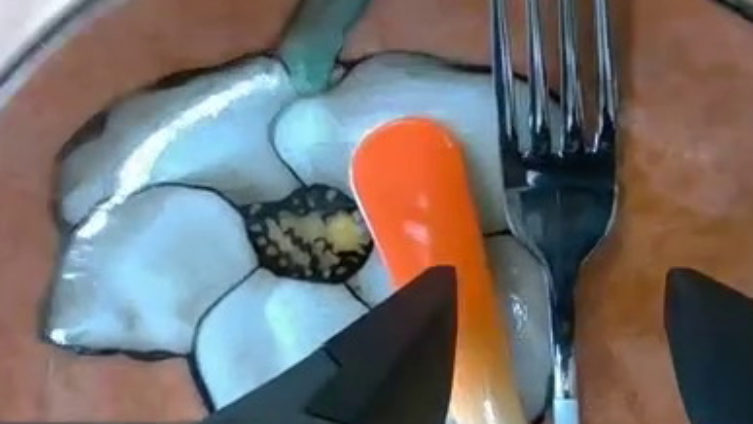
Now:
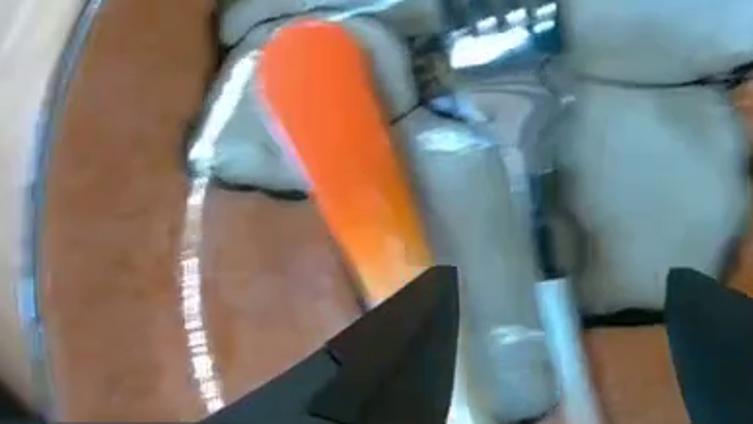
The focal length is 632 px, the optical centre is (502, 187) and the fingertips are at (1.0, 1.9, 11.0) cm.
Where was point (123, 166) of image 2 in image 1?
out of view
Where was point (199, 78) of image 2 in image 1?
[50, 259]
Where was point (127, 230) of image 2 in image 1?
out of view
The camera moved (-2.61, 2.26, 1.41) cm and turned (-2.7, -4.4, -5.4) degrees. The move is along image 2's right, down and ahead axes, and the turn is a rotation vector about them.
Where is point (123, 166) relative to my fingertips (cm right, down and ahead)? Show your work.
Match in image 1: out of view, so can't triangulate
Depth by eye ~ 13.3 cm
Right of the camera = (x - centre x) * depth / focal length = (123 - 502) * 13.3 / 632 = -8.0 cm
Down from the camera = (y - centre y) * depth / focal length = (166 - 187) * 13.3 / 632 = -0.4 cm
Offset = (right, down, depth) - fingertips = (-8.0, -0.4, 13.3) - (1.0, 1.9, 11.0) = (-9.0, -2.3, 2.3) cm
Between the fingers? no
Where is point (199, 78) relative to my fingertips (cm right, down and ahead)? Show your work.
Match in image 1: (50, 259)
Lens distortion: small
Without the rotation = (50, 259) rotated by (2.7, 4.4, 5.4) degrees = (118, 188)
Shift in y = 188 - 78 = 110 px
Pixels from centre = 188 - 187 = 1 px
Depth = (focal length * move down - pixels from centre * move ahead) / shift = (632 * 2.26 - 1 * 1.41) / 110 = (1428.32 - 1.41) / 110 = 1426.91 / 110 = 13.0 cm
Right of the camera = (x - centre x) * depth / focal length = (199 - 502) * 13.0 / 632 = -6.2 cm
Down from the camera = (y - centre y) * depth / focal length = (78 - 187) * 13.0 / 632 = -2.2 cm
Offset = (right, down, depth) - fingertips = (-6.2, -2.2, 13.0) - (1.0, 1.9, 11.0) = (-7.2, -4.1, 2.0) cm
Between the fingers? no
